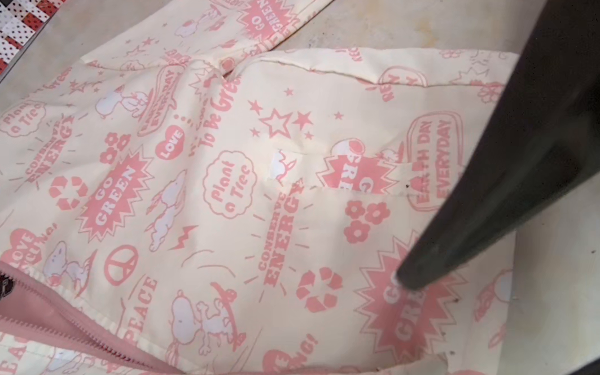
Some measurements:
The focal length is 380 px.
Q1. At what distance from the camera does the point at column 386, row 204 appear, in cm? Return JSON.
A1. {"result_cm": 24.9}

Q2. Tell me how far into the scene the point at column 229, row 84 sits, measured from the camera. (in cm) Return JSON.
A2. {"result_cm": 31.9}

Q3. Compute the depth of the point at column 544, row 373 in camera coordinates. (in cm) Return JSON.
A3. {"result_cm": 18.1}

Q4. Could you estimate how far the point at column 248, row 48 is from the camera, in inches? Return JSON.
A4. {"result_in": 14.5}

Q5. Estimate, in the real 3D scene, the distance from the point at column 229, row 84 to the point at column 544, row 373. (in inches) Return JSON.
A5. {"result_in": 11.0}

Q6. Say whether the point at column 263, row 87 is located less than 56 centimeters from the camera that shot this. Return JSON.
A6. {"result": true}

